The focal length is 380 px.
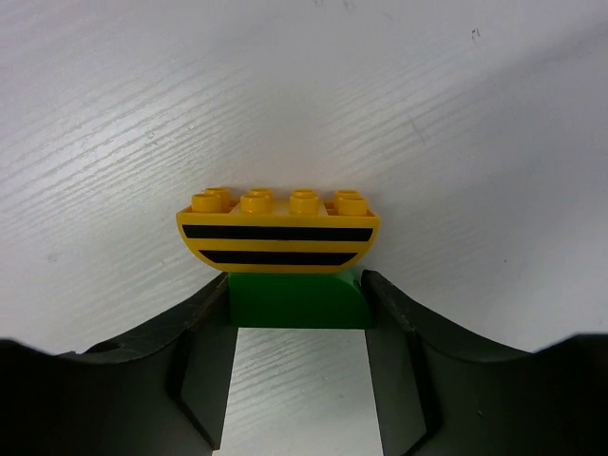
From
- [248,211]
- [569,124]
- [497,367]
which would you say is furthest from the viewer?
[569,124]

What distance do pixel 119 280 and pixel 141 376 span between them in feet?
0.332

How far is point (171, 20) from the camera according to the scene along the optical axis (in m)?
0.132

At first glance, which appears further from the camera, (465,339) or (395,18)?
(395,18)

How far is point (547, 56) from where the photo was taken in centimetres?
13.5

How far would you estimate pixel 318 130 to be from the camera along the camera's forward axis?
140mm

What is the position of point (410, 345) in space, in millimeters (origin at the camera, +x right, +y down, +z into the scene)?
(24, 26, 81)

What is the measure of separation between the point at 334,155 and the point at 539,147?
7.9 centimetres

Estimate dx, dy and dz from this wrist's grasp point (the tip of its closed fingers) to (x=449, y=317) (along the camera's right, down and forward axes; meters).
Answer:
(0.062, 0.017, 0.007)

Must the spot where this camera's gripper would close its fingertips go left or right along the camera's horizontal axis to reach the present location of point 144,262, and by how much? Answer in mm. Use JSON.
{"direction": "left", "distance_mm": 63}

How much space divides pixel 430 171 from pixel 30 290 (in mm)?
168

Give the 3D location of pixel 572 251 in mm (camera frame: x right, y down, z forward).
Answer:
(111, 10, 151)

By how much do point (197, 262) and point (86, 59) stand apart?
8.5 cm

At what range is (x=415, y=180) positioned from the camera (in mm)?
144

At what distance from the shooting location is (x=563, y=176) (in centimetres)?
14.4

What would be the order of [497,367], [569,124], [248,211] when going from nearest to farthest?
[497,367] → [248,211] → [569,124]

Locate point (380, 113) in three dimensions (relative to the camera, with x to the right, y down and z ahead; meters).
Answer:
(0.030, -0.042, 0.139)

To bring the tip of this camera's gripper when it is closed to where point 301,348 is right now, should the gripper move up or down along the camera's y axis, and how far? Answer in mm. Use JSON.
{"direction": "down", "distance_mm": 31}

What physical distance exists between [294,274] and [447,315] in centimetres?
7.6

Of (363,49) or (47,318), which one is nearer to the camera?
(363,49)

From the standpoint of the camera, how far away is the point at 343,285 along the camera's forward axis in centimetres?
12.1

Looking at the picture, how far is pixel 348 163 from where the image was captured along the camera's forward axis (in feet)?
0.468

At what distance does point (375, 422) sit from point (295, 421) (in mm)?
36

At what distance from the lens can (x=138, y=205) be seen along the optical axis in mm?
145

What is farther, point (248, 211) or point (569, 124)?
point (569, 124)

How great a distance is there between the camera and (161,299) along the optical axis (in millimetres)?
153

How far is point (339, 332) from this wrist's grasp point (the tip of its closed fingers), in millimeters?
30
